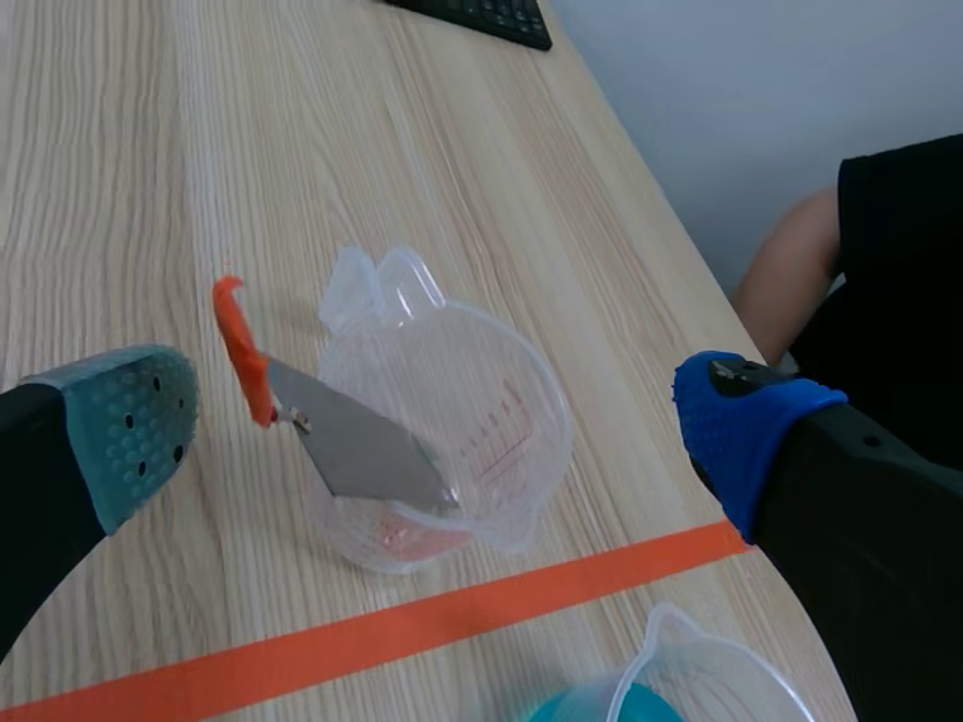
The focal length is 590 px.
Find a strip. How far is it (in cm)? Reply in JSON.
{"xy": [208, 685], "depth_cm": 20.4}
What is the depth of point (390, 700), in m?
0.226
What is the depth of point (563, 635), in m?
0.270
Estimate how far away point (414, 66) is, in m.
0.480
